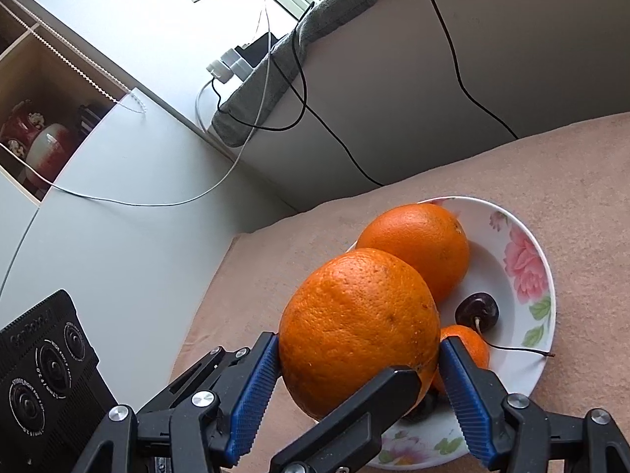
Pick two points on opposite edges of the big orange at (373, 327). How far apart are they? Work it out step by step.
True size ≈ 6.0 cm
Edge pixels: (278, 345), (438, 316)
Apparent size = √((438 - 278)² + (345 - 316)²) = 163 px
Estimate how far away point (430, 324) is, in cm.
10.7
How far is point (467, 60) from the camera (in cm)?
28.0
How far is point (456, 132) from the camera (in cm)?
37.2
